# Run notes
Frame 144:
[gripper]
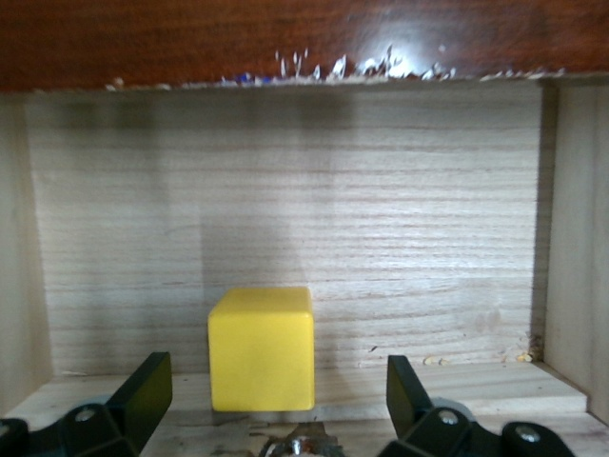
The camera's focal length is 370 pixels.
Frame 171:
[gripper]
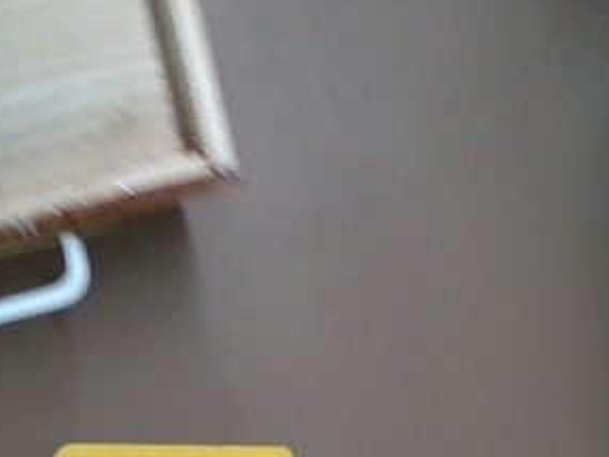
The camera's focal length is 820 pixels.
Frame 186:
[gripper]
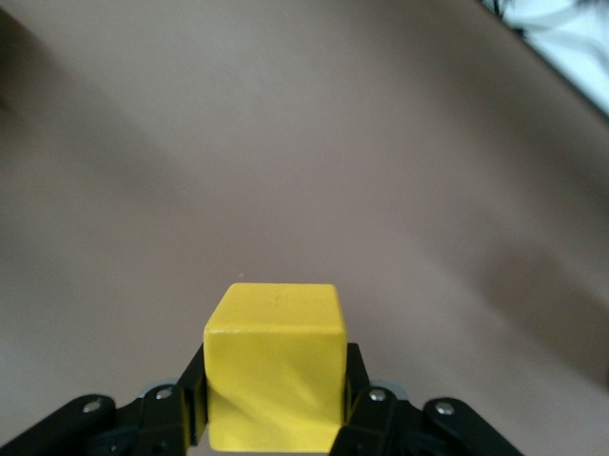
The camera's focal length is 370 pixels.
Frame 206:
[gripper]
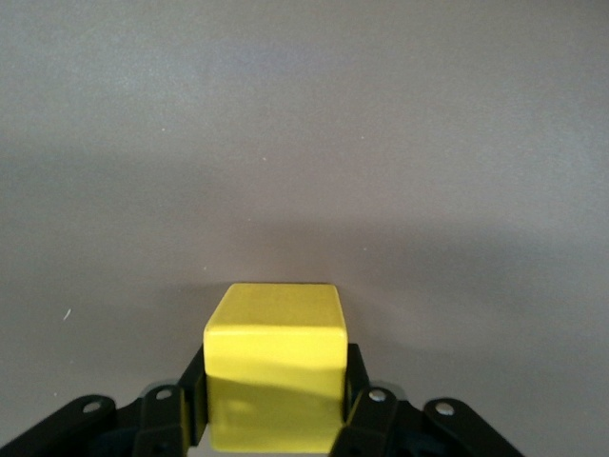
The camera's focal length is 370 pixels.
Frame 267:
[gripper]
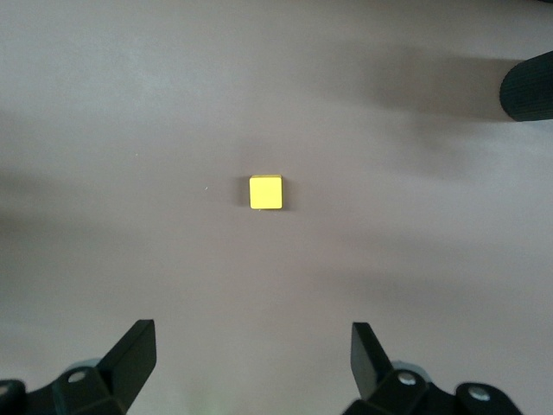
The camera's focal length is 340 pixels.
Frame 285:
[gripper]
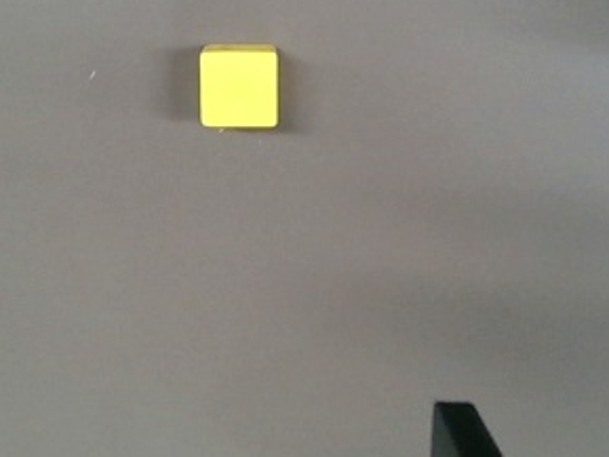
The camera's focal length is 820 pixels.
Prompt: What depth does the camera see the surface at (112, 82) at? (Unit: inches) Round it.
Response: 22 in

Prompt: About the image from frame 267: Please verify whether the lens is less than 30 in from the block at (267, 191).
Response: yes

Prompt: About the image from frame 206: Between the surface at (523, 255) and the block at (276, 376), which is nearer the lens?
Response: the block at (276, 376)

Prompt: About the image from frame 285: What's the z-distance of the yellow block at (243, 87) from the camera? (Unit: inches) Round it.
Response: 20 in

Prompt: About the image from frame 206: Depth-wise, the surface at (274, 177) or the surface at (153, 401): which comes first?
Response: the surface at (153, 401)

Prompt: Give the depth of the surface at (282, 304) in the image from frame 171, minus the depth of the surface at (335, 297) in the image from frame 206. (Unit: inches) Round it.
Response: 15 in

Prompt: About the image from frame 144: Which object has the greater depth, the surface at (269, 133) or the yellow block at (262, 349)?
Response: the surface at (269, 133)

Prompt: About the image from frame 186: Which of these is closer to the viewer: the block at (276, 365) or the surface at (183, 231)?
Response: the block at (276, 365)

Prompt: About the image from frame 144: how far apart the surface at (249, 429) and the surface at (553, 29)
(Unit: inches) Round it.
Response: 8 in

